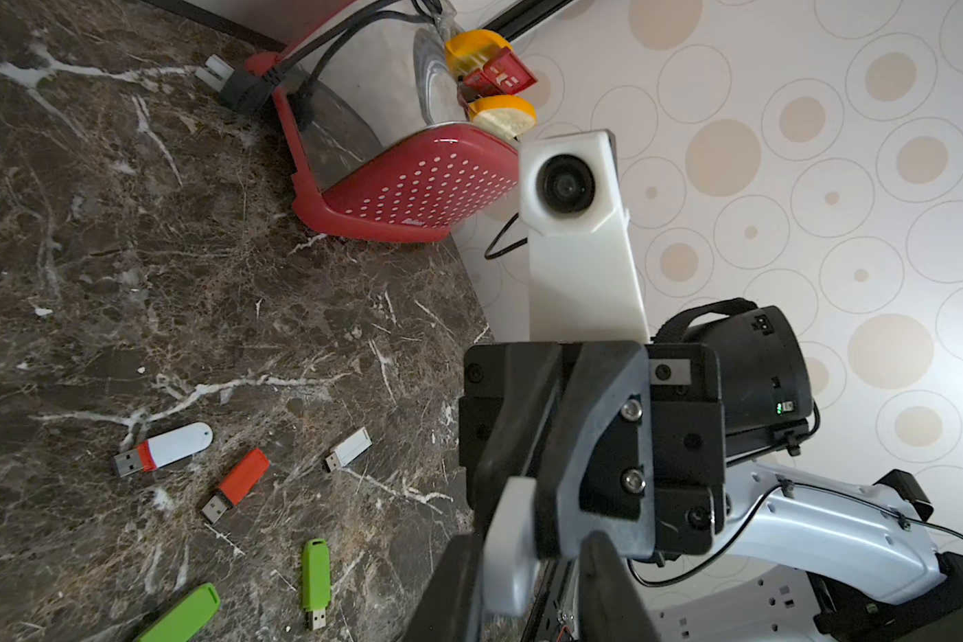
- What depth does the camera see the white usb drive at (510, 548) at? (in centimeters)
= 9.1
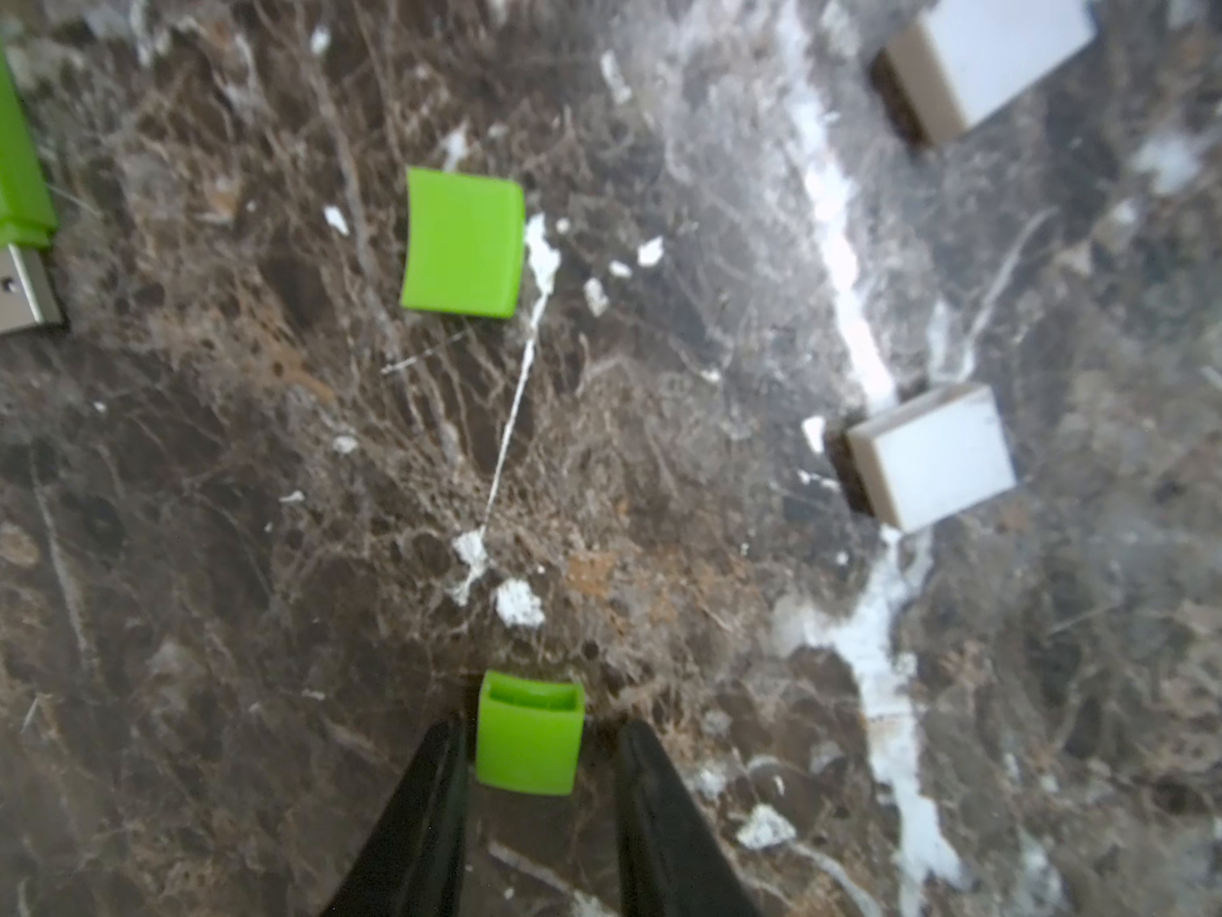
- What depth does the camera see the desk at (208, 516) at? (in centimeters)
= 9.5
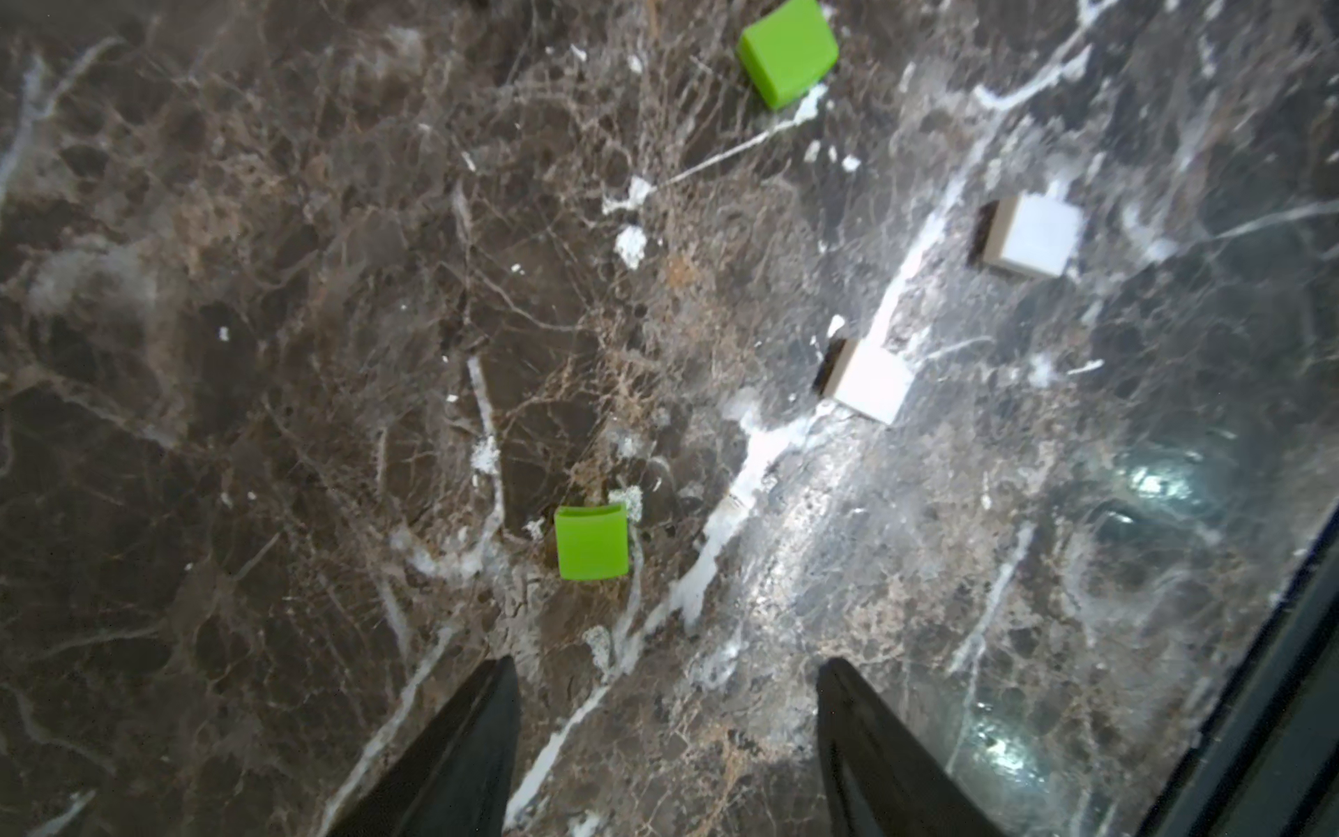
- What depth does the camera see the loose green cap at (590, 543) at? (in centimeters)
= 12.1
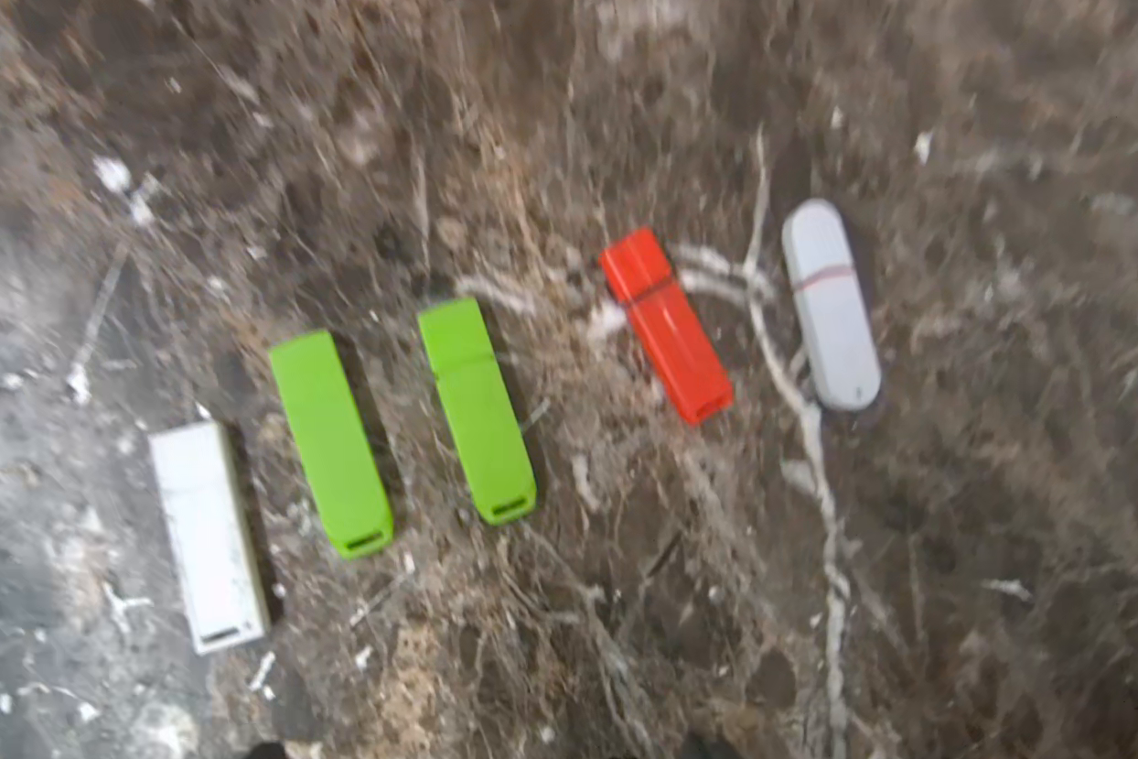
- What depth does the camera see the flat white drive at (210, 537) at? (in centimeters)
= 16.5
